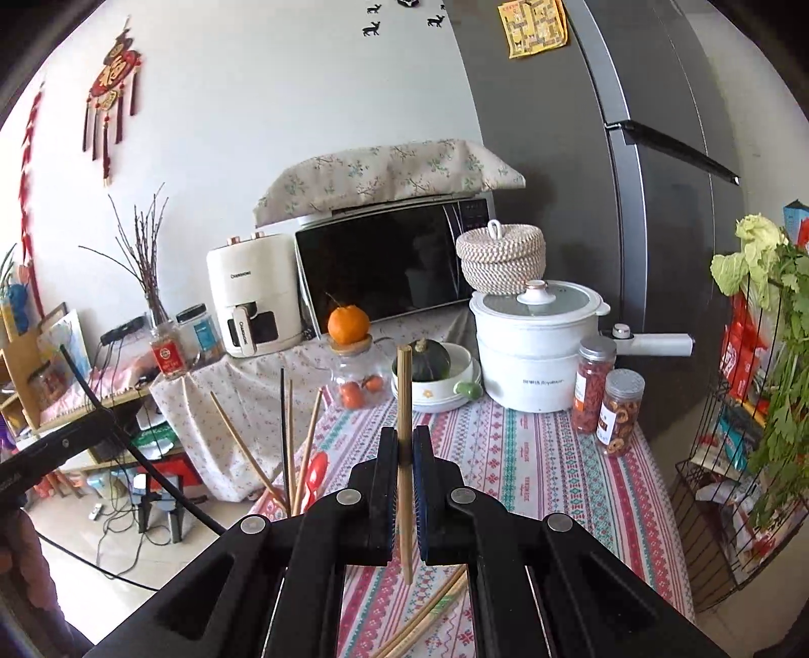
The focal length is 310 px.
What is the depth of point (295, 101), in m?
0.69
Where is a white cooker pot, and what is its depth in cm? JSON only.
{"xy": [529, 334], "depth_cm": 41.8}
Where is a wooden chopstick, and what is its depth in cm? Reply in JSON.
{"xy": [276, 494], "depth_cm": 30.7}
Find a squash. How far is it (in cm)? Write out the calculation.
Pixel: (431, 357)
Edges: (429, 339), (432, 381)
Apparent size = sqrt((432 - 429)^2 + (381 - 339)^2) = 42 px
Physical size: about 7.8 cm
Distance from the camera = focal length * physical size / apparent size = 310 * 7.8 / 42 = 57.6 cm
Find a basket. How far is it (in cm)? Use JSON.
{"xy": [498, 256], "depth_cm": 46.9}
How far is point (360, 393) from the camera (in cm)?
61.1
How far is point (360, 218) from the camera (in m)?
0.60
